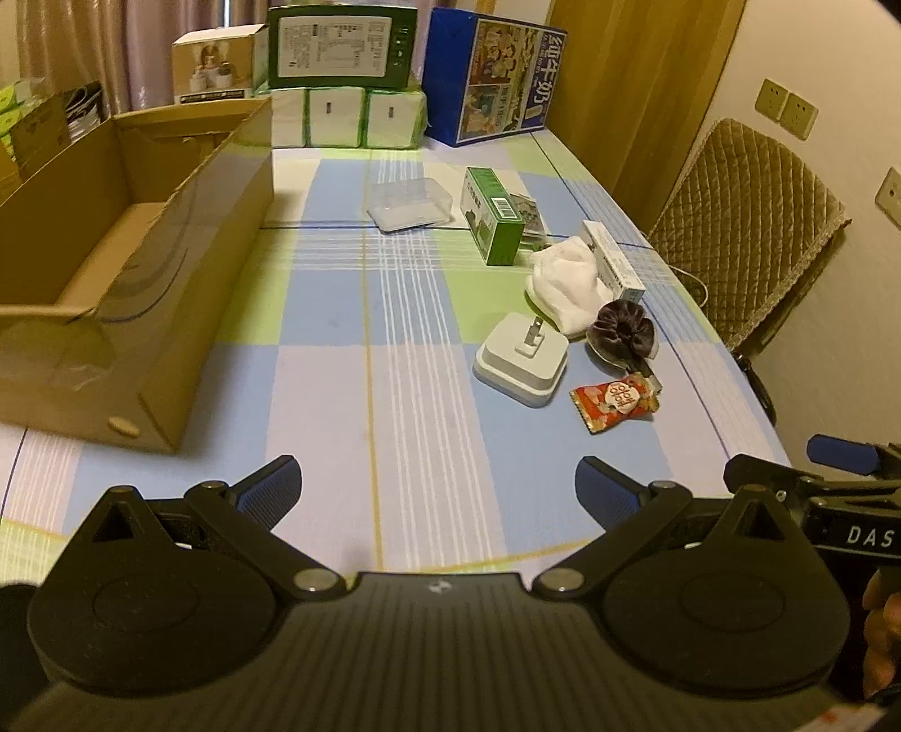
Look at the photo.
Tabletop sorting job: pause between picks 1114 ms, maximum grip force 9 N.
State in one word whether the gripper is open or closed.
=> Open
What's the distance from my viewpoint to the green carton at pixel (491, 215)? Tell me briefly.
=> 39.6 cm or so.
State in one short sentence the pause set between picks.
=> The pause between picks is set to 1114 ms.
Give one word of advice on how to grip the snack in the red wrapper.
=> Gently
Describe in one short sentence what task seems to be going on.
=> A gripper seems to be about to pick up small items from a table, perhaps to put them in a box.
